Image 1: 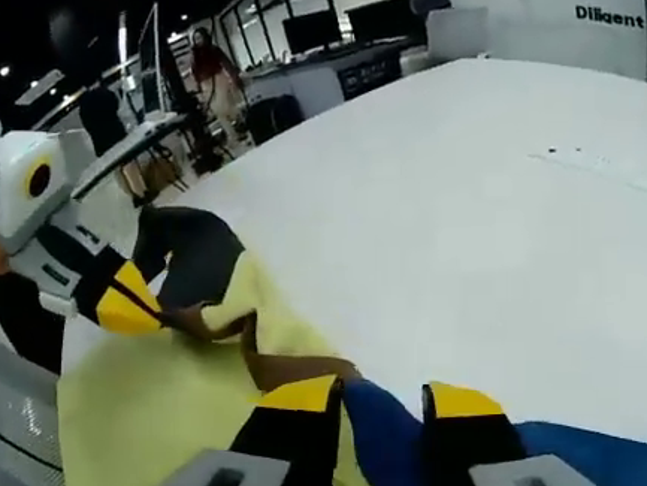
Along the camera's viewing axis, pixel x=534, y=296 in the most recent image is 160 millimeters out.
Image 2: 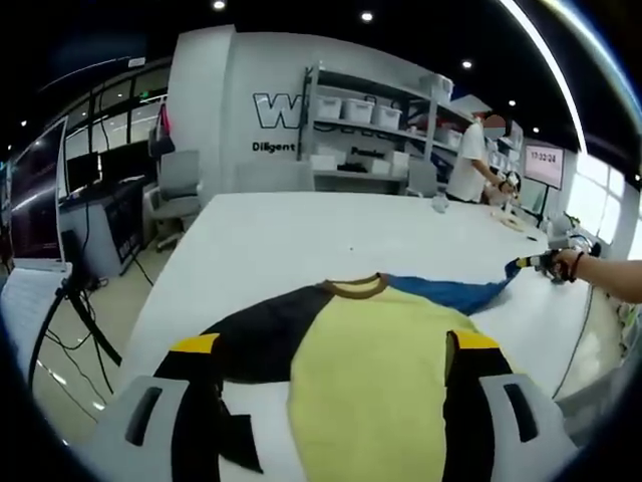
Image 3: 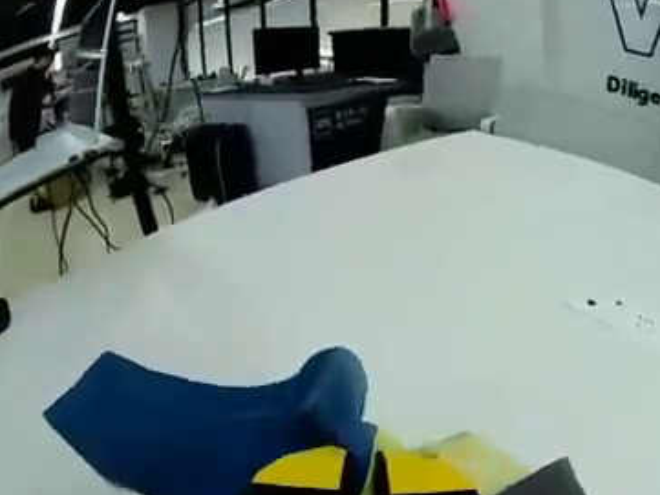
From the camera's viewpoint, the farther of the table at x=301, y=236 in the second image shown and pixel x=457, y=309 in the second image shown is the table at x=301, y=236 in the second image shown.
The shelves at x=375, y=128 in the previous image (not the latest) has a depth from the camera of 2024 millimeters.
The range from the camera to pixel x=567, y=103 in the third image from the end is 363 millimeters.
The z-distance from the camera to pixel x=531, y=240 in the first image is 195 millimeters.
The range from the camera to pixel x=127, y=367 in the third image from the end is 231 millimeters.
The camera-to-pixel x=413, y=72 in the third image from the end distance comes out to 1897 millimeters.
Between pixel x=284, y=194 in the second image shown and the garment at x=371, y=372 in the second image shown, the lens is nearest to the garment at x=371, y=372 in the second image shown.
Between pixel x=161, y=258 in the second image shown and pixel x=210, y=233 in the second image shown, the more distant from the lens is pixel x=161, y=258 in the second image shown.
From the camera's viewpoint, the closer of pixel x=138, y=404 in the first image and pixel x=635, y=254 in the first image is pixel x=635, y=254 in the first image.
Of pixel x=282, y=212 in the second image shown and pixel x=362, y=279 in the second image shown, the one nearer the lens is pixel x=362, y=279 in the second image shown.
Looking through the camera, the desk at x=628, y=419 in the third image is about 189 millimeters away.
